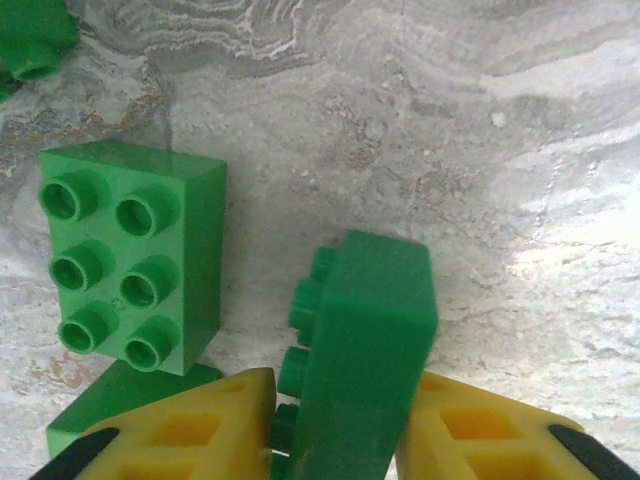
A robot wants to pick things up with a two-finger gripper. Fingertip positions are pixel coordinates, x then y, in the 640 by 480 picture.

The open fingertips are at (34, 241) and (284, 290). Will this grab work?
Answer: Yes

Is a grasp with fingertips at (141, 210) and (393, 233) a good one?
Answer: No

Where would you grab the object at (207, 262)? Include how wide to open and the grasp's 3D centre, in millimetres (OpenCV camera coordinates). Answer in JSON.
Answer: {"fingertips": [[12, 231], [311, 289]], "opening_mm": 81, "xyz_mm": [-43, 4, 97]}

